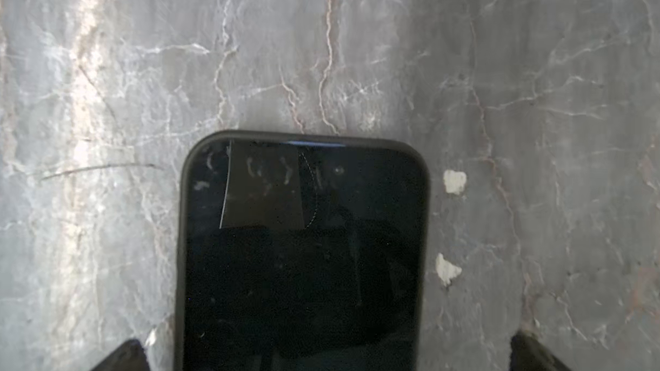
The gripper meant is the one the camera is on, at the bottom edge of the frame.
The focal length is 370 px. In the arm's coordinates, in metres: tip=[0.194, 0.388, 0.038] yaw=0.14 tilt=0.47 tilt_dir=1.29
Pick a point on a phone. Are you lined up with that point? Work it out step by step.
Phone: at (300, 248)
Going straight down, the gripper lands at: (307, 314)
Offset right in the picture ≈ -0.002 m
Offset up in the picture ≈ 0.020 m
Picture right, in the arm's axes = (cos(yaw), sin(yaw)) = (cos(0.14), sin(0.14)) = (0.990, 0.140)
Picture up, in the arm's axes = (-sin(yaw), cos(yaw)) = (-0.140, 0.990)
Move = offset right × picture right + offset up × picture up = -0.002 × (0.990, 0.140) + 0.020 × (-0.140, 0.990) = (-0.005, 0.020) m
Goal = tip + move = (0.194, 0.388) + (-0.005, 0.020) = (0.189, 0.408) m
Length of the move = √((-0.005)² + 0.020²) = 0.021 m
Lined up (within 0.02 m)? 0.021 ≥ 0.02, so no
